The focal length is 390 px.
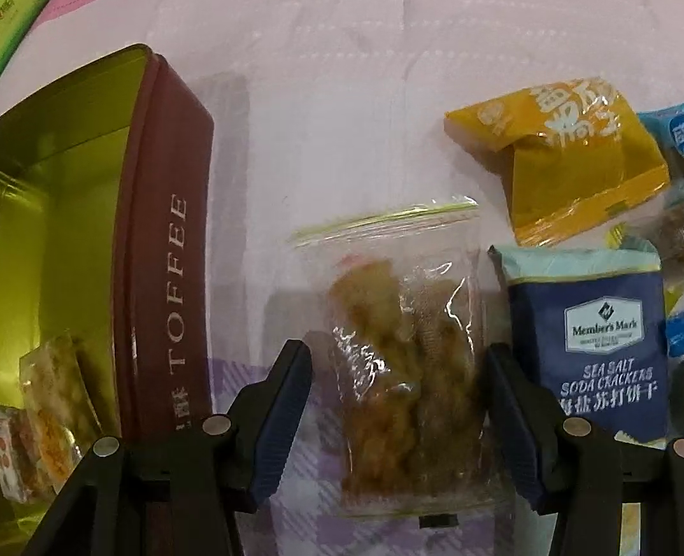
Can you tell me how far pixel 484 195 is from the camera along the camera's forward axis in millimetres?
133

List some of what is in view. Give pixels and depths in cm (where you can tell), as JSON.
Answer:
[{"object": "open gold tin", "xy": [37, 199]}, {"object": "navy soda-cracker pack", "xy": [597, 345], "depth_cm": 9.7}, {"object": "orange pouch", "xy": [565, 160], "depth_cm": 10.7}, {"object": "green tissue pack", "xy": [2, 14]}]

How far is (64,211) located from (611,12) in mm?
309

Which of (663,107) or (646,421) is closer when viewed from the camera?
(646,421)

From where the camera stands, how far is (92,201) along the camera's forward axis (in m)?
0.17

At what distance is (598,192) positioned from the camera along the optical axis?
11.2 cm

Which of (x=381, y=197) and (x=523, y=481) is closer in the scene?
(x=523, y=481)

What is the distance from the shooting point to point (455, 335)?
0.11m

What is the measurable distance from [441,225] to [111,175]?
156mm

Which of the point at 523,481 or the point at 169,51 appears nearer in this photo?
the point at 523,481

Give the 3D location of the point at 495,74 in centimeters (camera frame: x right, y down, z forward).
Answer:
(6.3, -8.5, 13.9)

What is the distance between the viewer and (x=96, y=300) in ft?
0.51

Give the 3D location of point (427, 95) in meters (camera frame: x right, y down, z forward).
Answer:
(0.033, -0.074, 0.143)

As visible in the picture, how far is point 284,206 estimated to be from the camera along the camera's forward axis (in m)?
0.15

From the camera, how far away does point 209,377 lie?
142 mm

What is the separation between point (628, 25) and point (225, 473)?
25.0 centimetres

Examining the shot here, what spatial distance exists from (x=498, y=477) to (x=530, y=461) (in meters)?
0.04

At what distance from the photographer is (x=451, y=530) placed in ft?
0.38
